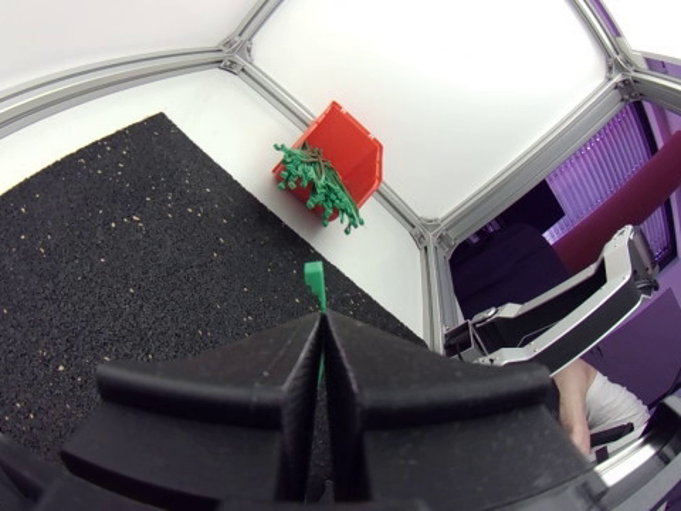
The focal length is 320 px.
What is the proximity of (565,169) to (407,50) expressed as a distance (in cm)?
255.1

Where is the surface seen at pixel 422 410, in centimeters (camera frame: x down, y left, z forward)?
(2.1, -1.1, 3.8)

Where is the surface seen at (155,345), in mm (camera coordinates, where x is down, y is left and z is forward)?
(79, 155, 232)

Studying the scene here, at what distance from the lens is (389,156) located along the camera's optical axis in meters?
0.772

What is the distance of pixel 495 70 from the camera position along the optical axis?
0.598 meters

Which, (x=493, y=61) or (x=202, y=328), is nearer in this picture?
(x=202, y=328)

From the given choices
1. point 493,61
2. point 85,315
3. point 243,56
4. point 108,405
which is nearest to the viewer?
point 108,405

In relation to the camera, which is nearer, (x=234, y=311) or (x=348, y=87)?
(x=234, y=311)

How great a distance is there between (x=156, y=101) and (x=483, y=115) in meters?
0.698

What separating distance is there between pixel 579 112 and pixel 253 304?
83.4cm

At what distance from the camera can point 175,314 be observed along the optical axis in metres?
0.262

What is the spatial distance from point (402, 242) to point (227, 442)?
75.4 centimetres

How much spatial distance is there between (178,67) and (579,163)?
10.076ft

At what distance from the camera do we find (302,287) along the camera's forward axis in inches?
16.15

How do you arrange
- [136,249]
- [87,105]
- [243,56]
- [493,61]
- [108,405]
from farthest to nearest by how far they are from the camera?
[243,56] > [493,61] > [87,105] > [136,249] > [108,405]

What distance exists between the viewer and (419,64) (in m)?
0.626

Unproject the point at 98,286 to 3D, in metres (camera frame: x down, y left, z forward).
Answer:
(0.030, 0.204, 0.216)

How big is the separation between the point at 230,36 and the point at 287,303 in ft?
2.104

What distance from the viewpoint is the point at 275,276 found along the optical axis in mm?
386

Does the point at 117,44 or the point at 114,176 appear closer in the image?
the point at 114,176

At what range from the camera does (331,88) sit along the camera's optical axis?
0.691 m

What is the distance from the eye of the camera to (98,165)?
0.266m

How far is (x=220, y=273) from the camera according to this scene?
12.89 inches
